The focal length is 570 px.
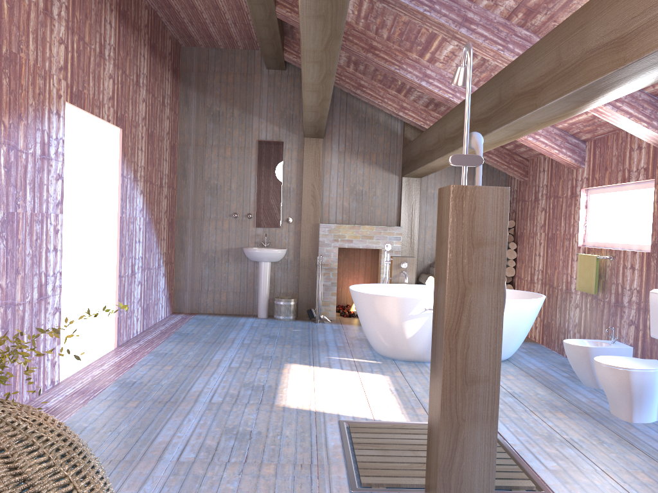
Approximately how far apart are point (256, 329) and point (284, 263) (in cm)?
134

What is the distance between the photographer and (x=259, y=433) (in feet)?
11.4

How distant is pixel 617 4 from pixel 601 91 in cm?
45

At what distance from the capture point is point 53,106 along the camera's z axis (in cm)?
412

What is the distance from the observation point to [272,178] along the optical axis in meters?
7.81

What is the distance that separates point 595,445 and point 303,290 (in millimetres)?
4815

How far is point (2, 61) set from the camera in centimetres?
344

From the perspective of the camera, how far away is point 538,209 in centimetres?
686

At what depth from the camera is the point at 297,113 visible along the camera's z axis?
7816 mm

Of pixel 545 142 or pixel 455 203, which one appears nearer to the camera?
pixel 455 203

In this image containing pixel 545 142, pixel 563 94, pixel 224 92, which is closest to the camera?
pixel 563 94

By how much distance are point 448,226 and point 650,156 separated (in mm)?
3013

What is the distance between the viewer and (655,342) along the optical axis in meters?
4.42

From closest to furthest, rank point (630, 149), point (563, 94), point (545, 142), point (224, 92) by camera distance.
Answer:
1. point (563, 94)
2. point (630, 149)
3. point (545, 142)
4. point (224, 92)

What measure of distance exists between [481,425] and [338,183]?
566 centimetres

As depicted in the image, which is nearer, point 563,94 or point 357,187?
point 563,94

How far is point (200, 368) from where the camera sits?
4944 mm

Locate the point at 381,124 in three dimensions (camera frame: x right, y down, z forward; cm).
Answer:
(72, -168, 787)

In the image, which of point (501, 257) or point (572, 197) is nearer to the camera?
point (501, 257)

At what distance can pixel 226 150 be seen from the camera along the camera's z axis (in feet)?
25.6

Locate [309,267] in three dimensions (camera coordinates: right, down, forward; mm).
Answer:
(-269, 286, 7814)

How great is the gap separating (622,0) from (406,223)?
18.1ft

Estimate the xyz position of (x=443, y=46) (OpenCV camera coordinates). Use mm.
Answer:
(1025, -1788, 5091)
